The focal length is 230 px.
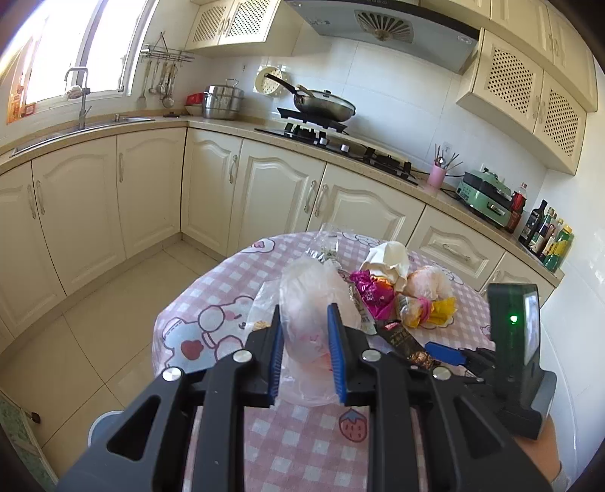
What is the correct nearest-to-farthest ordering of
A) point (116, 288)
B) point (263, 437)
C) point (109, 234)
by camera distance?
point (263, 437), point (109, 234), point (116, 288)

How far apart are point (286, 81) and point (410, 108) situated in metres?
0.817

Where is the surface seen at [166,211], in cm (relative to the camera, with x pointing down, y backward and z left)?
(-24.3, -118.5, 81.2)

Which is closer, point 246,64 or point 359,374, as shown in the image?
point 359,374

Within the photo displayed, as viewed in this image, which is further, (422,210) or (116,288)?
(116,288)

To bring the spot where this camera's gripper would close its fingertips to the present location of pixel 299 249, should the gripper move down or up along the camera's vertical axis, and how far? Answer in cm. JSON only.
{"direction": "up", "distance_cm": 4.0}

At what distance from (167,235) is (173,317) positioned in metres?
1.304

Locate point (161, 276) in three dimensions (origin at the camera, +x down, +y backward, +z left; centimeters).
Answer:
(13.4, -112.2, 80.4)

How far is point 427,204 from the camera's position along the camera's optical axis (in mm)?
759

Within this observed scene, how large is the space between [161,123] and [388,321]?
48.71 inches

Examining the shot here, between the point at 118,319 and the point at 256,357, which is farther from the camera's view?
the point at 118,319

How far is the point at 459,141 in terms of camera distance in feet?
3.329

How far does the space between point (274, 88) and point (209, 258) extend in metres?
1.205

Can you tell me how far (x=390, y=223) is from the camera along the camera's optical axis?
85.1 centimetres

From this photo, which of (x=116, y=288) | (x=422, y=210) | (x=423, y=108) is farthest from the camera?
(x=423, y=108)

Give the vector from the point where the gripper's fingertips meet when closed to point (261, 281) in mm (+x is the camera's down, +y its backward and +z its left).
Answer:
(0, -149, 53)

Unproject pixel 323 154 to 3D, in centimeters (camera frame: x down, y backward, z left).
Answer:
(-37.7, -83.5, -7.4)

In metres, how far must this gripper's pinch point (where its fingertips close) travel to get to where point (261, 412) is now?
0.098

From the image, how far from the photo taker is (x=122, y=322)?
31.58 inches

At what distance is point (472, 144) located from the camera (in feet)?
3.231

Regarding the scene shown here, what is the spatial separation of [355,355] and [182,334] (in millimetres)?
172

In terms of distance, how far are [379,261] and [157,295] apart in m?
1.130

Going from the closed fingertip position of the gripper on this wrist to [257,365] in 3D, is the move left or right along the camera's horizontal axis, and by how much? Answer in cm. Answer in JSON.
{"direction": "left", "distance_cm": 1.7}

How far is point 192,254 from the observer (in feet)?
4.446

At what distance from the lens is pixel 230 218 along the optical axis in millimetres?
1163

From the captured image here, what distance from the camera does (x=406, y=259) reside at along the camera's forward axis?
1.109 feet

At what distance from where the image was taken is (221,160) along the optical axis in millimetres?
1034
